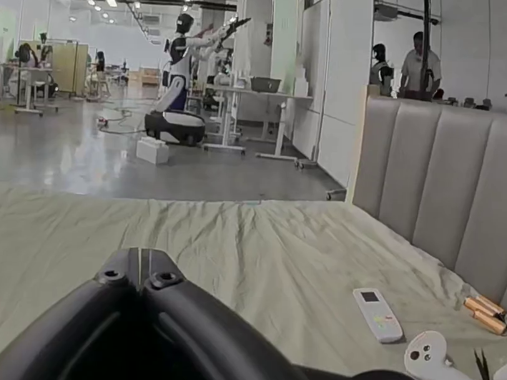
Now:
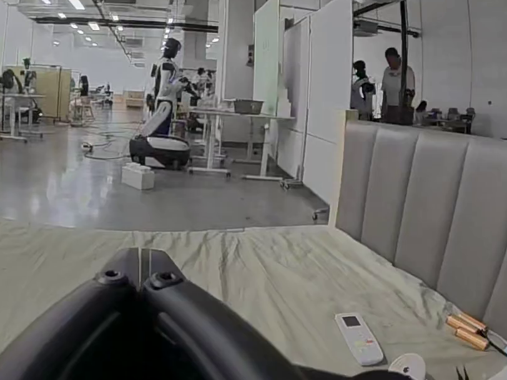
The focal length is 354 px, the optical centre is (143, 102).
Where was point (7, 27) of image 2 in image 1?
[24, 2]
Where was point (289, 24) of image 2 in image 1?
[308, 3]
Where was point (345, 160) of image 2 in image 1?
[365, 135]
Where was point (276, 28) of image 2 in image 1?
[296, 7]
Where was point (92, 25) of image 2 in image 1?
[110, 2]
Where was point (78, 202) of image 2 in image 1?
[93, 175]
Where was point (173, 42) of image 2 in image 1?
[187, 17]
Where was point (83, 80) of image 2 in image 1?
[99, 55]
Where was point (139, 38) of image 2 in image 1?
[157, 15]
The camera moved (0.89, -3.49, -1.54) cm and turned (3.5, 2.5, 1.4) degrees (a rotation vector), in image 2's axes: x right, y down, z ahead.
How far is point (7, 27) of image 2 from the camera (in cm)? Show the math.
Match in image 1: (24, 2)
Lens distortion: too large to triangulate
Estimated depth ~ 745.3 cm
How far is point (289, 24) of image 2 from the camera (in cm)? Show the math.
Match in image 1: (308, 3)
Lens distortion: too large to triangulate
Estimated depth ~ 403.4 cm
